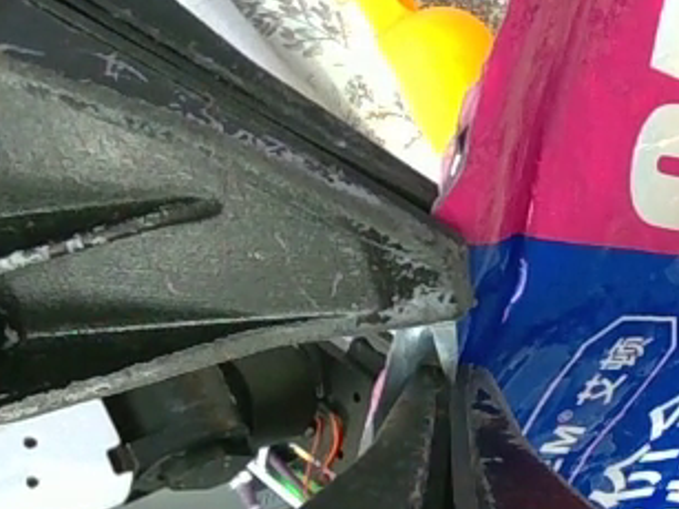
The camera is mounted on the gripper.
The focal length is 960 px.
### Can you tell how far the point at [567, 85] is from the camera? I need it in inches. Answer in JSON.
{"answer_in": 5.3}

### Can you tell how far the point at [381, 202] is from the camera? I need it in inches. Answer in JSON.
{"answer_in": 4.9}

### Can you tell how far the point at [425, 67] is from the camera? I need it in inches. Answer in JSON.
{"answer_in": 18.1}

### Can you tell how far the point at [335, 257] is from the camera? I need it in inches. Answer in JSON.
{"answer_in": 5.1}

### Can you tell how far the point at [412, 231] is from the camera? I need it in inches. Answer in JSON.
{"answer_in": 5.0}

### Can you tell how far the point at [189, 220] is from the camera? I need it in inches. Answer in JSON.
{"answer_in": 5.1}

